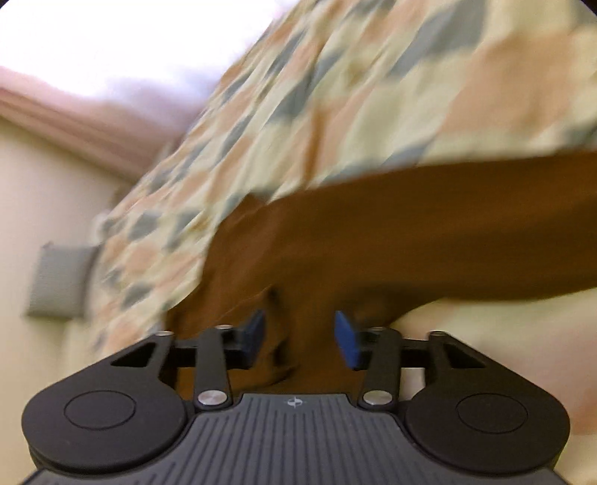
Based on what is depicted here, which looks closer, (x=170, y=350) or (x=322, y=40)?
(x=170, y=350)

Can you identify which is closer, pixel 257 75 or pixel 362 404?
pixel 362 404

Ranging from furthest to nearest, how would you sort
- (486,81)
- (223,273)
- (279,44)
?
1. (279,44)
2. (223,273)
3. (486,81)

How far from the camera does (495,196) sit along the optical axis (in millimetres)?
165

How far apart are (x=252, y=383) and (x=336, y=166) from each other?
266 mm

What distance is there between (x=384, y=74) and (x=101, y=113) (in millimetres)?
1851

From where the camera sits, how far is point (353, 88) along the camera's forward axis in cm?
34.0

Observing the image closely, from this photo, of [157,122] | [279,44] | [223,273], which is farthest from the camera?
[157,122]

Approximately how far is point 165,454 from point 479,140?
272mm

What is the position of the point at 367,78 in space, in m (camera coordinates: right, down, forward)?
(0.099, -0.241, 0.325)

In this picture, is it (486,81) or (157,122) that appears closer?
(486,81)

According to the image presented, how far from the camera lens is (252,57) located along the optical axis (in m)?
0.714

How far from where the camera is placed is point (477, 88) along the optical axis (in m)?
0.193

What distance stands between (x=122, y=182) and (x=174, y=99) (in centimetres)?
77.2

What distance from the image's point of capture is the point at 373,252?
229mm

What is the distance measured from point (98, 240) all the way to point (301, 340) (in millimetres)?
1482

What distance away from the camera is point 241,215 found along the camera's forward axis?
408mm

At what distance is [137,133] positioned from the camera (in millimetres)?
1546

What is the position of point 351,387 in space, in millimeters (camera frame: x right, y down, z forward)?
(45, 112, 206)

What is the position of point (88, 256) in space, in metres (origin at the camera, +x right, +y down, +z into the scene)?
(-1.064, 0.031, 1.139)

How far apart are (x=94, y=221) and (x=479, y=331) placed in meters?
1.845

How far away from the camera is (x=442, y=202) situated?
198mm

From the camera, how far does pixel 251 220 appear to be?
0.383 metres
